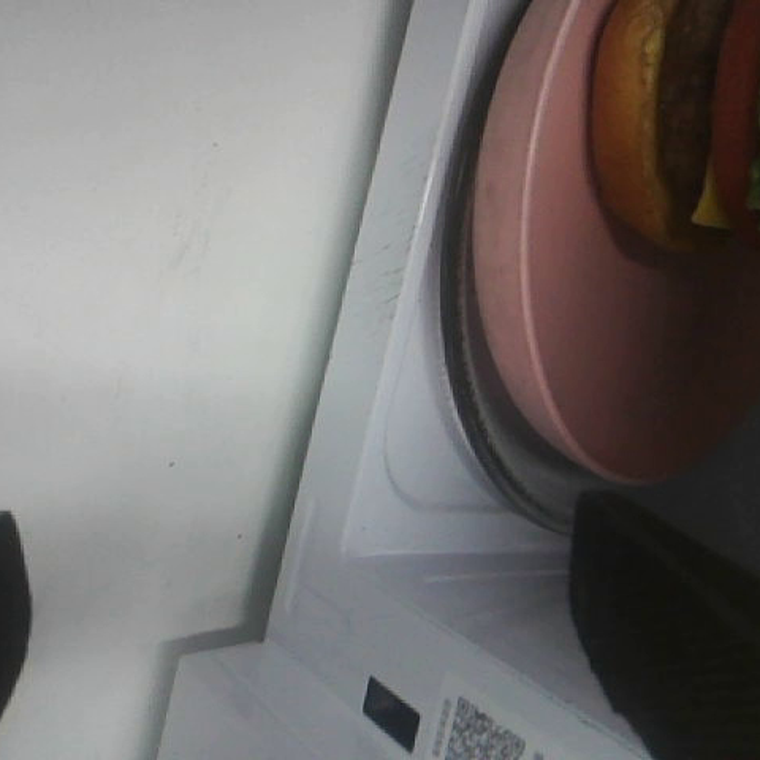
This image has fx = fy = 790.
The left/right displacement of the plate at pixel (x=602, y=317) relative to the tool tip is 12.2 cm right.
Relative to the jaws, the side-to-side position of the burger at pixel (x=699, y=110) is 12.7 cm right.
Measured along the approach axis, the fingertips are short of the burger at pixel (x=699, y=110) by 14.8 cm.
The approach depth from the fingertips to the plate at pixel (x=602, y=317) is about 18.1 cm.
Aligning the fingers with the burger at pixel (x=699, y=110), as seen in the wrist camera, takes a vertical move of 5.4 cm up.
